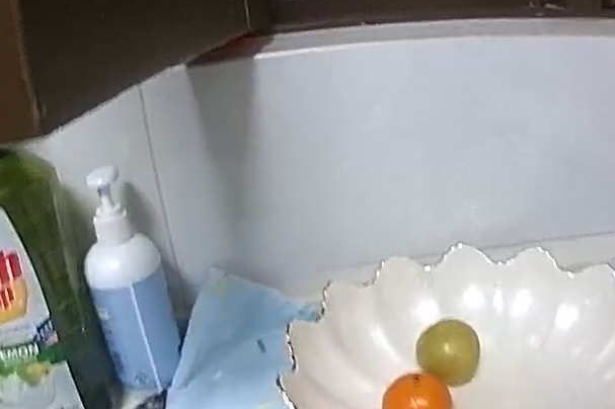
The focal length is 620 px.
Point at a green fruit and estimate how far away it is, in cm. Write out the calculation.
Position in the image: (447, 353)
Opposite edges: (420, 334), (478, 366)
Size in pixels = sqrt((478 - 420)**2 + (366 - 334)**2) = 66 px
Actual size ~ 4.8 cm
Depth = focal length * actual size / size in pixels = 620 * 4.8 / 66 = 45.1 cm
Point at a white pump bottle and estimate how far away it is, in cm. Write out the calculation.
Position in the image: (128, 290)
Opposite edges: (89, 290), (164, 272)
Size in pixels = sqrt((164 - 89)**2 + (290 - 272)**2) = 77 px
Actual size ~ 5.8 cm
Depth = focal length * actual size / size in pixels = 620 * 5.8 / 77 = 46.7 cm
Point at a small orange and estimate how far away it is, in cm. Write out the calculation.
Position in the image: (417, 405)
Opposite edges: (381, 404), (453, 404)
Size in pixels = 453 - 381 = 72 px
Actual size ~ 4.8 cm
Depth = focal length * actual size / size in pixels = 620 * 4.8 / 72 = 41.3 cm
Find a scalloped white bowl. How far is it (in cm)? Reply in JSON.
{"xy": [595, 320], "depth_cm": 45.3}
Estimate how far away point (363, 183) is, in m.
0.497
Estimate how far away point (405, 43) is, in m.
0.446
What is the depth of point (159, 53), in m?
0.267
